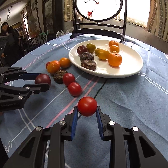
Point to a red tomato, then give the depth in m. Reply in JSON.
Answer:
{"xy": [87, 106], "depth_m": 0.104}

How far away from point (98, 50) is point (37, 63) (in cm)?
24.4

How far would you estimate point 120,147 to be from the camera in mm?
40

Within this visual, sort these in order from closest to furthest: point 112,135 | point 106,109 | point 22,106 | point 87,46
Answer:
point 112,135, point 22,106, point 106,109, point 87,46

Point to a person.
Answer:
(9, 34)

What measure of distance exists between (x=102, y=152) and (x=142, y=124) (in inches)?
3.65

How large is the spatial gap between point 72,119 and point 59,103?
9.0 centimetres

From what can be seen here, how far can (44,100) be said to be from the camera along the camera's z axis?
0.558 ft

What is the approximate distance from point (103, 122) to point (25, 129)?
6.48 inches

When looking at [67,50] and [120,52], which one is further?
[67,50]

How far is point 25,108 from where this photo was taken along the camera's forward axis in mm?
156

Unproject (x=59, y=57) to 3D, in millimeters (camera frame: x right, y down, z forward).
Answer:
(-101, -107, 300)

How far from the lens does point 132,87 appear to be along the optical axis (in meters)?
0.17

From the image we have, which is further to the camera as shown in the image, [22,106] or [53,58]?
[53,58]

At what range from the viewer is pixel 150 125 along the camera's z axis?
10.3cm

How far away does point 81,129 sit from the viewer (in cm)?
12.3

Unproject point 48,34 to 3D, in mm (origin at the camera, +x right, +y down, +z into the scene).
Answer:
(-810, -1142, 1426)

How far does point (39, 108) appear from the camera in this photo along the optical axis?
15.4 centimetres

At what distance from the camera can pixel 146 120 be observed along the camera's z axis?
0.371ft
